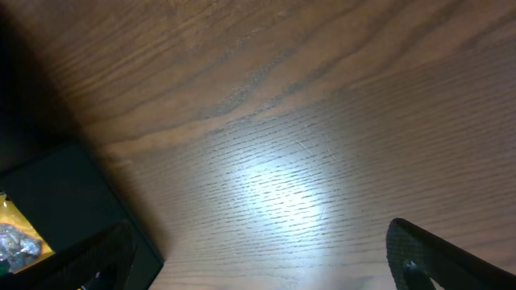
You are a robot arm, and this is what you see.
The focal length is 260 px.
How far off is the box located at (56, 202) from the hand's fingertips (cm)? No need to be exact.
21 cm.
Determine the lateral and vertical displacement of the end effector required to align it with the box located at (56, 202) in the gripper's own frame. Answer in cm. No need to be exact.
Left 17 cm, down 7 cm.
